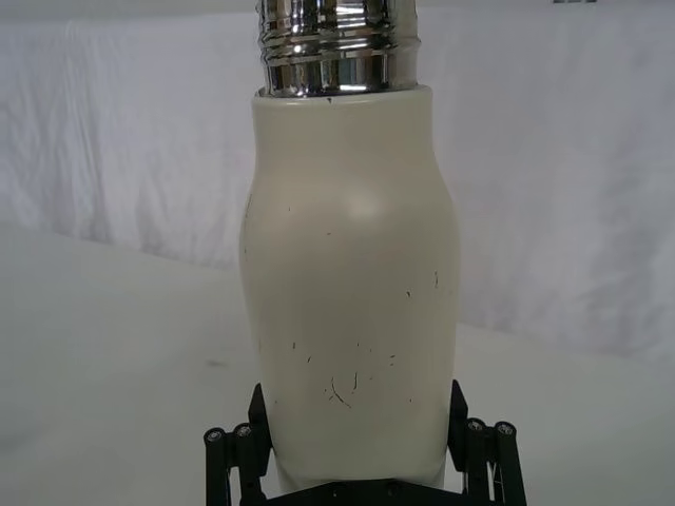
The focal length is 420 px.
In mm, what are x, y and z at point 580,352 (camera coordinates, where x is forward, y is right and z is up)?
(404, 235, -91)

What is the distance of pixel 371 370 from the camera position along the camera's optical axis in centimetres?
11.7

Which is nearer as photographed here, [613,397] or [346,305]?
[346,305]

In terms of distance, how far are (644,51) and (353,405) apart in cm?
41.9

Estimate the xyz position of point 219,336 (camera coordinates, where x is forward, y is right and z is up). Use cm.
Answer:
(41.0, -12.0, -7.6)

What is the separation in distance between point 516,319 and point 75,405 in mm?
448

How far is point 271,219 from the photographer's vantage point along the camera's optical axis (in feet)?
0.35

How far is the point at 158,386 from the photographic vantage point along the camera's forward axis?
34.1 cm

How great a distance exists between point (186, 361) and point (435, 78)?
14.57 inches

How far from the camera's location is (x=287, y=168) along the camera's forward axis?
102mm

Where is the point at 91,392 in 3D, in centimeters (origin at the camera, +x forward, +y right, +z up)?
(33.1, -20.1, -10.7)

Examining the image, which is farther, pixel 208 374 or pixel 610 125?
pixel 610 125

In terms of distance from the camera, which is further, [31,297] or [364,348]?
[31,297]

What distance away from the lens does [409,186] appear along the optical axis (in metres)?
0.10

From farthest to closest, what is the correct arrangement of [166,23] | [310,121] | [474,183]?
[166,23] > [474,183] > [310,121]

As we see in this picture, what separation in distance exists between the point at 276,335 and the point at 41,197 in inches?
31.51

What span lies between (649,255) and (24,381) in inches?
23.09

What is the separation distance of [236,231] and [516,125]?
382 mm

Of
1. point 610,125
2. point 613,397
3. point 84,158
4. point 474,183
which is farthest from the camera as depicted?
point 84,158

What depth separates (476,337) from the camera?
425 mm

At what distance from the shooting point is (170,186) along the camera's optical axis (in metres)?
0.61

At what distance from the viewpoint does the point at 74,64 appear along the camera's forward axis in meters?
0.60

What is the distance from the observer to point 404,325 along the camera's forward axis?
0.11m
